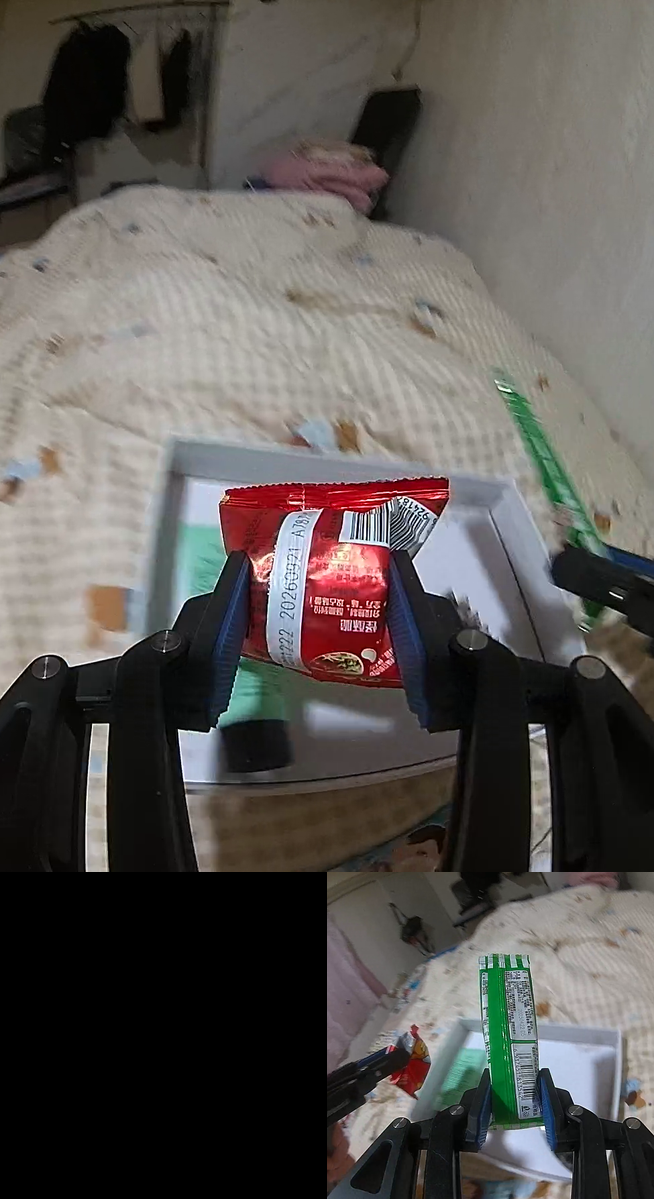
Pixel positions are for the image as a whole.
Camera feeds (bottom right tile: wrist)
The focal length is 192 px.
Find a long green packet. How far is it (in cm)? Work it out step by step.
Location: (509, 1029)
Edge pixels: (484, 1042), (537, 1038)
Size in pixels = sqrt((537 - 484)^2 + (1042 - 1038)^2) = 53 px
True size: about 3.4 cm
Distance = focal length * true size / size in pixels = 192 * 3.4 / 53 = 12.3 cm
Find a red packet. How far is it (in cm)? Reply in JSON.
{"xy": [414, 1063], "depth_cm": 16.7}
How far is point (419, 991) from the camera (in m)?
1.14
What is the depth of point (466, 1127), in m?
0.07
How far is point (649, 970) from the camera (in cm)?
31.5
